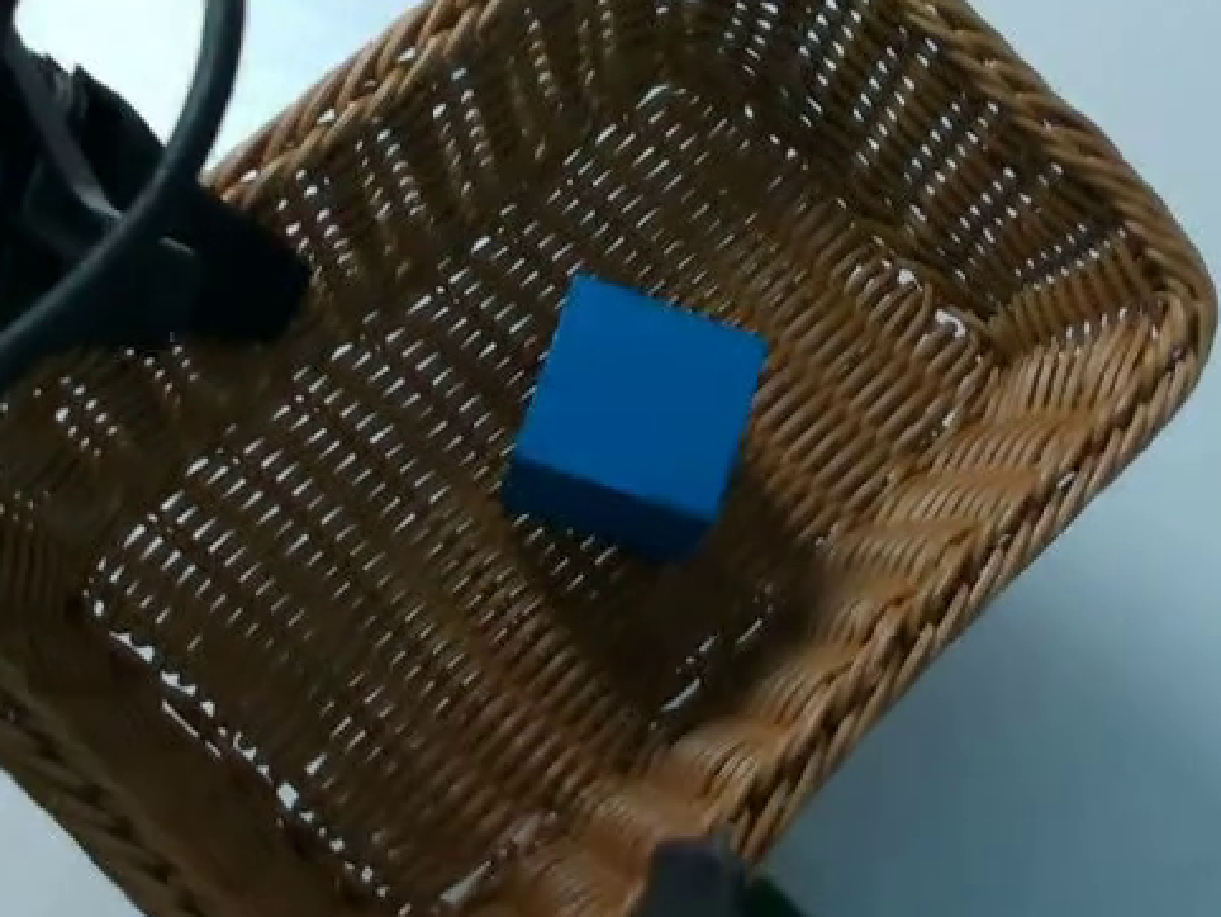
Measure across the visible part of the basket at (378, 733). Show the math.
Physical size ≈ 29.1 cm
Edge pixels: (105, 869), (989, 31)
Apparent size = √((989 − 105)² + (869 − 31)²) = 1218 px
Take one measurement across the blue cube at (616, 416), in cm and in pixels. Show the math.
Physical size ≈ 4.7 cm
Edge pixels: (538, 389), (736, 458)
Apparent size = √((736 − 538)² + (458 − 389)²) = 210 px
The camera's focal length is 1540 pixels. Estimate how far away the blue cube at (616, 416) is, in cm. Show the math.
Depth = focal length × physical size ÷ apparent size = 1540 × 4.7 ÷ 210 = 34.5 cm
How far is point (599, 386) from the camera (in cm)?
34.4
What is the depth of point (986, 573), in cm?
33.7
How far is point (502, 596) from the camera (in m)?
0.44
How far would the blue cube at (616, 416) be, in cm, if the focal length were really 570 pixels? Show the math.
Depth = focal length × physical size ÷ apparent size = 570 × 4.7 ÷ 210 = 12.8 cm
